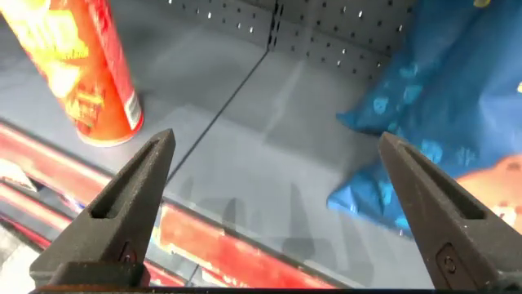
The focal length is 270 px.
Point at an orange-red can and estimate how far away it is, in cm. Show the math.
Position in the image: (81, 74)
Opposite edges: (46, 81), (118, 35)
Size in pixels = √((118 − 46)² + (81 − 35)²) = 85 px
Real size ≈ 7.2 cm
Distance from the camera = focal length × real size ÷ size in pixels = 270 × 7.2 ÷ 85 = 22.9 cm
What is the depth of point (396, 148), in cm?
10.9
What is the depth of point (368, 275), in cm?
24.5
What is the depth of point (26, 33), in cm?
18.7
